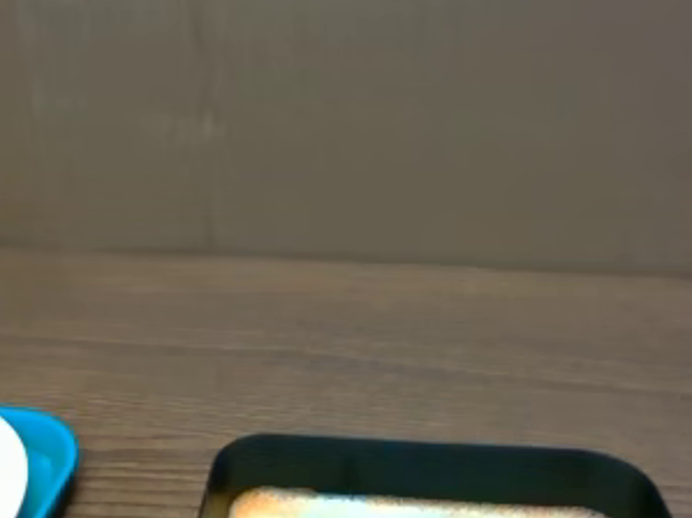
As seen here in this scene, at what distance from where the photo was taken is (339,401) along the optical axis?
0.45 metres

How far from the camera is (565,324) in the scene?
55.2cm

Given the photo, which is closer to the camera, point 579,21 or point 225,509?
point 225,509

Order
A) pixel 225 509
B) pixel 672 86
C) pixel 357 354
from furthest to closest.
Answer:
pixel 672 86 > pixel 357 354 > pixel 225 509

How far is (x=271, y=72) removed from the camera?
23.24 inches

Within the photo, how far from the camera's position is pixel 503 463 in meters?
0.36

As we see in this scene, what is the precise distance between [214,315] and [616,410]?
10.73 inches

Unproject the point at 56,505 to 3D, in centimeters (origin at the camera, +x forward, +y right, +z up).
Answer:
(34.4, -14.0, -12.0)

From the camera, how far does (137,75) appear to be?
1.964 ft

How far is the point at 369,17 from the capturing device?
0.57m

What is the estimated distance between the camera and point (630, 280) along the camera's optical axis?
2.039 feet

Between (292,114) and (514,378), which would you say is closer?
(514,378)

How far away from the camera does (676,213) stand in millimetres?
616

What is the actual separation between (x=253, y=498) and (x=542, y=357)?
9.42 inches

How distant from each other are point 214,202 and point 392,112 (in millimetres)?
166

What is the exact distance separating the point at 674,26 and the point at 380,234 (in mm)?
253

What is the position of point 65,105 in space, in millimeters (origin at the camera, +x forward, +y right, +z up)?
(613, -237, 131)

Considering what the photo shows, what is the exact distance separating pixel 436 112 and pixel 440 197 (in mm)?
70

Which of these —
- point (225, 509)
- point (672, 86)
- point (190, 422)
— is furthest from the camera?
point (672, 86)

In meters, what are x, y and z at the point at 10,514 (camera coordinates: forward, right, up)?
(0.323, -0.154, -0.118)

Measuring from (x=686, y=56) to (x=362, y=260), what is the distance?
0.902 feet

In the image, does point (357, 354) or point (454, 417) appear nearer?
point (454, 417)

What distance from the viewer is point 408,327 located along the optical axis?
1.780ft
